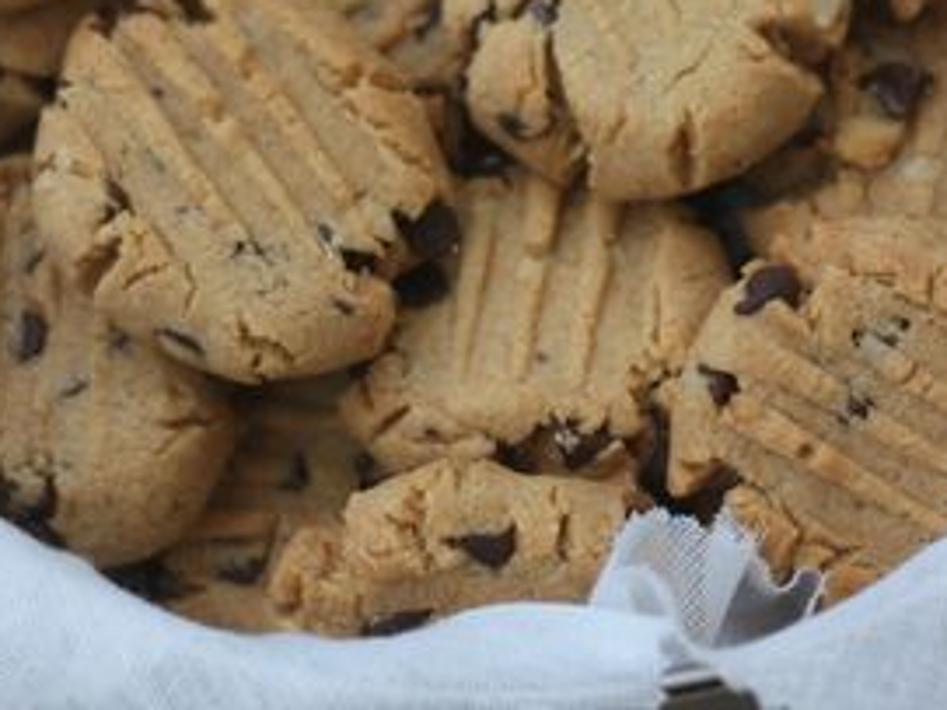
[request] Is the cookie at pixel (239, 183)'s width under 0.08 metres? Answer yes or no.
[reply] Yes.
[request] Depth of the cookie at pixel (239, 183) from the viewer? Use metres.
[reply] 0.521
